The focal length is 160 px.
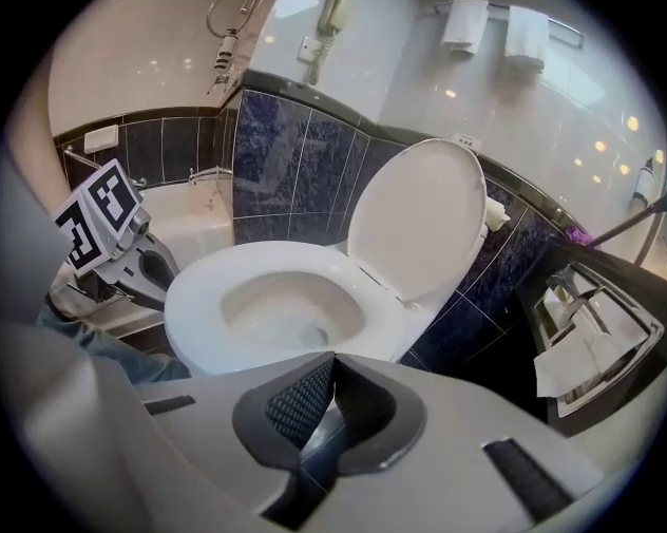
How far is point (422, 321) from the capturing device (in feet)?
1.340

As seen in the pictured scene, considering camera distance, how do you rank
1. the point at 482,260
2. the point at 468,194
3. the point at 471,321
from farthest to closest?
the point at 471,321, the point at 482,260, the point at 468,194

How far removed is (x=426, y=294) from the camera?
0.378 meters

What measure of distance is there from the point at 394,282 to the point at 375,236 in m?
0.149

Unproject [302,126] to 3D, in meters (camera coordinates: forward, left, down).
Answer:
(0.442, 0.107, -0.480)

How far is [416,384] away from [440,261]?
1.249ft

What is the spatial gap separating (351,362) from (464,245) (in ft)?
1.282

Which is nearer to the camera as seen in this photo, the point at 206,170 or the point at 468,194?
the point at 468,194

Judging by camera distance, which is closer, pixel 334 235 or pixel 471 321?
pixel 471 321

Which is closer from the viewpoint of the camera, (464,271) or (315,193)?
(464,271)

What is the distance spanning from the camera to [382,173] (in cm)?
43.7

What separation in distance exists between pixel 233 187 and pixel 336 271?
0.428 meters

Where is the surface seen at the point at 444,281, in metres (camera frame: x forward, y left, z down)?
(0.345, -0.275, 0.035)

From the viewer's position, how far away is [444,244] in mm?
348

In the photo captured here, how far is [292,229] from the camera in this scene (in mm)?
711

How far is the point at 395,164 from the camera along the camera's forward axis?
1.346 feet

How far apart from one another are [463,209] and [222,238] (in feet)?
2.538

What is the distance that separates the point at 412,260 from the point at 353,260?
7.05 inches

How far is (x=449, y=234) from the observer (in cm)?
34.1

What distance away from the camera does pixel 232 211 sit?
487 mm

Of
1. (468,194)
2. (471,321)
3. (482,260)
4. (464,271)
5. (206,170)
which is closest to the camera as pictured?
(468,194)

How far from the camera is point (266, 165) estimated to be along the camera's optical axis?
0.462 m

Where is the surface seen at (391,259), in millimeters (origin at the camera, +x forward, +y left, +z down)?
(445, -166, -22)
